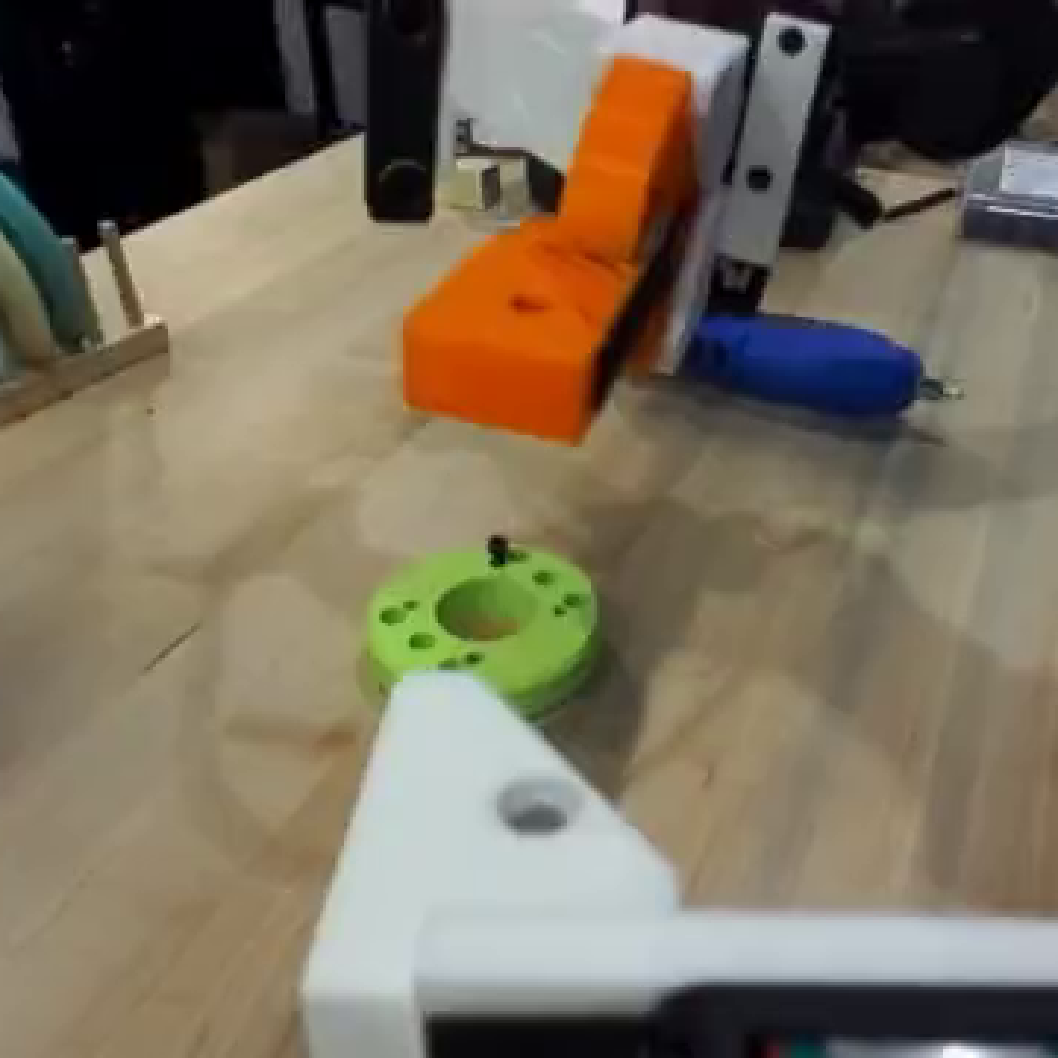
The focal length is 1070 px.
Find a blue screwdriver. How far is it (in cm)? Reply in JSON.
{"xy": [833, 368], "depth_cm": 55.0}
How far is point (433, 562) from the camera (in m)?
0.423
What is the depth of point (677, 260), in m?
0.304
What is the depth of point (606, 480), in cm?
51.3
